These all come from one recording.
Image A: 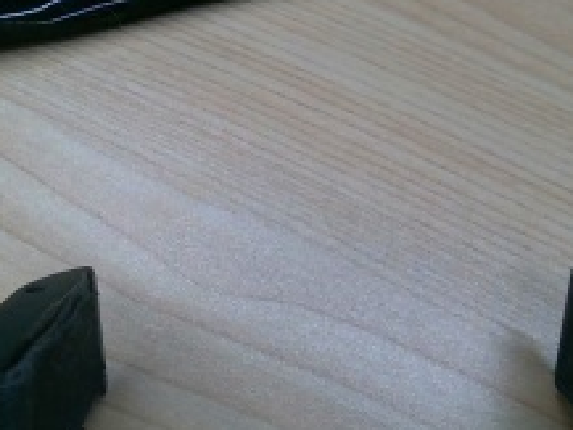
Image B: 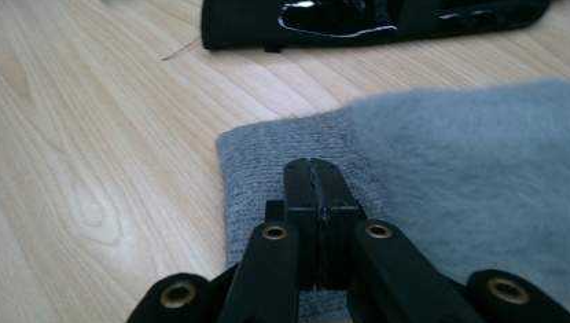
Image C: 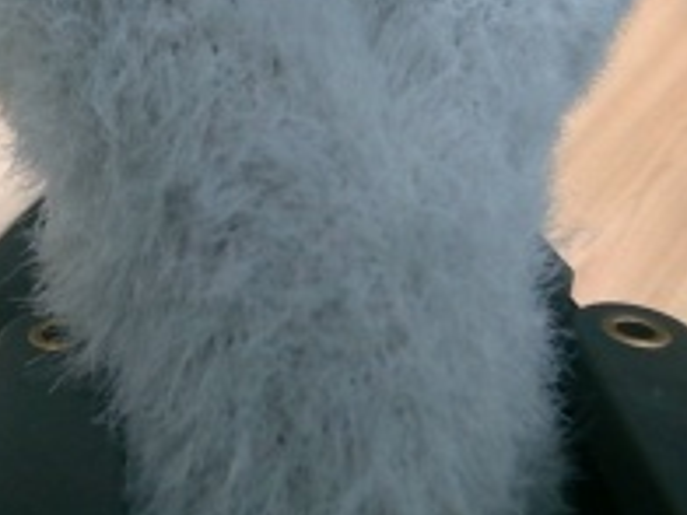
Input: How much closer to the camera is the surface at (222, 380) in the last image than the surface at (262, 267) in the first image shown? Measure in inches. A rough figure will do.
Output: 2
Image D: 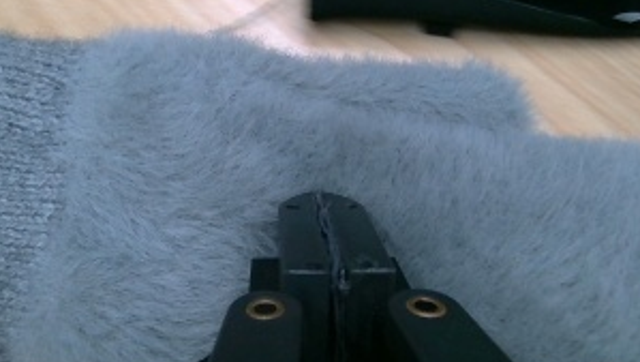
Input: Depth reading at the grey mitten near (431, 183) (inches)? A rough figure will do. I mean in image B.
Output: 5
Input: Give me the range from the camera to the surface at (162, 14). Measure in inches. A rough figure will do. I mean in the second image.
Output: 8
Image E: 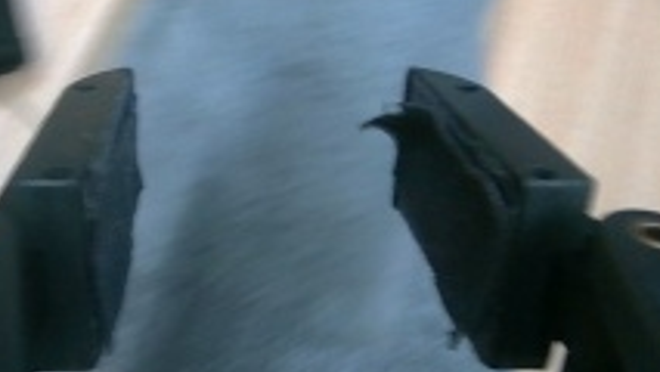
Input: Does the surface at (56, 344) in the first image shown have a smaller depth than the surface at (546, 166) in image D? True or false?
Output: True.
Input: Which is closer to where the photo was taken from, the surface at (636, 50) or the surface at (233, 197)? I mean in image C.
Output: surface at (233, 197)
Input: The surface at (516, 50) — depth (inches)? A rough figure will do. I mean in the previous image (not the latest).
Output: 6
